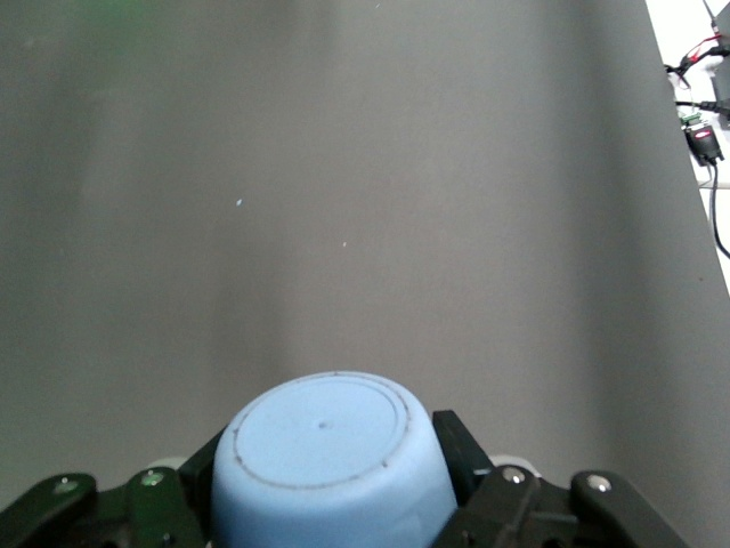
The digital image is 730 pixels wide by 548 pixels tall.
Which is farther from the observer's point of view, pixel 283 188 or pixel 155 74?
pixel 155 74

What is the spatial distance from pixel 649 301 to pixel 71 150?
786 millimetres

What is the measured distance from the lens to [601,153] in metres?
0.628

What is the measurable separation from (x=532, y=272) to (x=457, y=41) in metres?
0.392

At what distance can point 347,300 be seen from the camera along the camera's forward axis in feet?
1.764

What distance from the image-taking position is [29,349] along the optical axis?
0.500 meters

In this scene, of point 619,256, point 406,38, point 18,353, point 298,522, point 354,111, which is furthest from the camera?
point 406,38

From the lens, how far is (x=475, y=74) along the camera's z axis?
2.192 ft

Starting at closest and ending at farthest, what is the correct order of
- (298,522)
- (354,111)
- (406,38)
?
1. (298,522)
2. (354,111)
3. (406,38)

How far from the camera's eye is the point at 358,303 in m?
0.537

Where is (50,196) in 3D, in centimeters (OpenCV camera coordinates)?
(-41.2, -10.2, 56.7)

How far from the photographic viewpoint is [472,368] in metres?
0.516

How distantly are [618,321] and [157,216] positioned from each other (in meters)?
0.596

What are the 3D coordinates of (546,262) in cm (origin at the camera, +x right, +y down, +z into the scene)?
(23.0, -1.8, 56.7)

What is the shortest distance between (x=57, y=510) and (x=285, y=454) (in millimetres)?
50

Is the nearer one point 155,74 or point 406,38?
point 155,74

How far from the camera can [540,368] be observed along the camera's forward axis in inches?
20.41

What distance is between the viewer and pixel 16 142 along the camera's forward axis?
1.943ft

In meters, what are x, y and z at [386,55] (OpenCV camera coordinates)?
(0.027, -0.338, 0.675)

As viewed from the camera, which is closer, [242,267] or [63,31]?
[242,267]

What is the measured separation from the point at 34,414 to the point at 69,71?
1.585 ft

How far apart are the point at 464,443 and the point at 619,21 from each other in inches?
33.45

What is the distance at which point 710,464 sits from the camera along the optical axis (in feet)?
1.602
